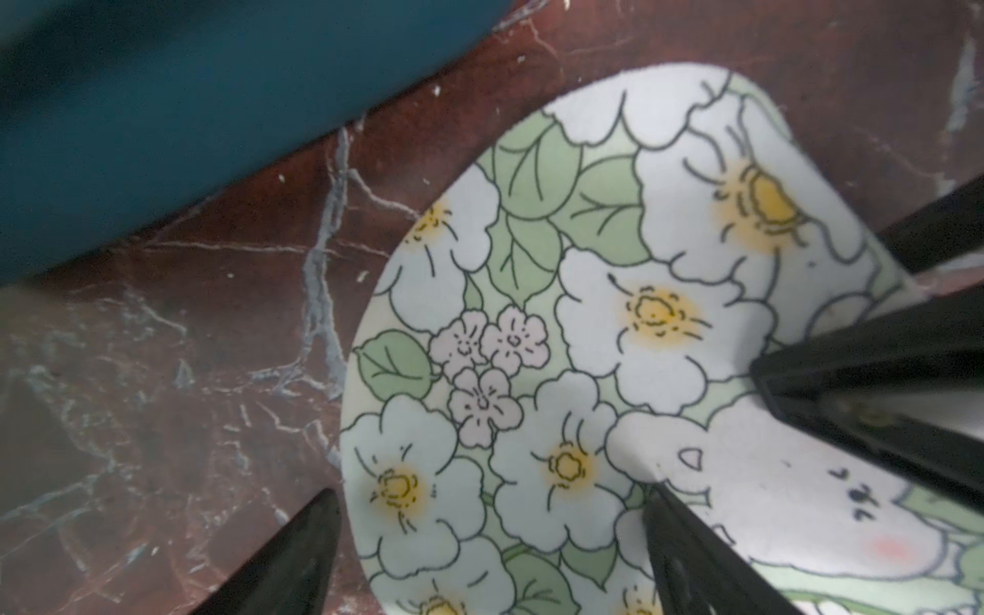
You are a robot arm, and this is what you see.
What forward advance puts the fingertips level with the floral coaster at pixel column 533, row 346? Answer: 17 millimetres
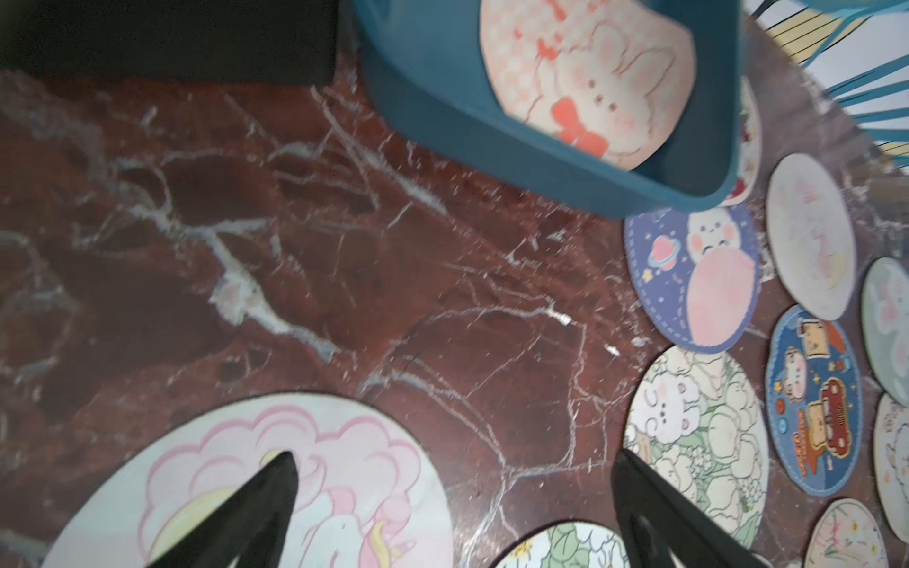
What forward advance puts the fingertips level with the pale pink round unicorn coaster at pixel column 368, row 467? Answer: 49 millimetres
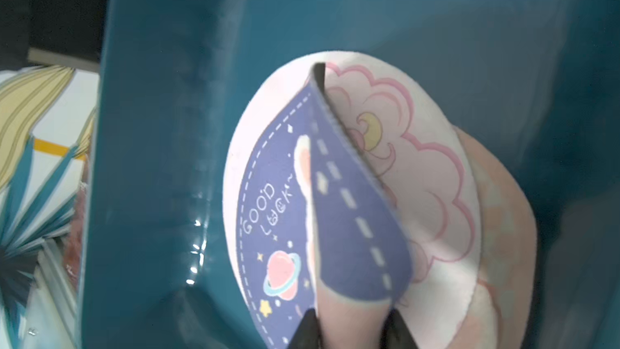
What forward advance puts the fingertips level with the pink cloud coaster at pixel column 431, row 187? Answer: 48 millimetres
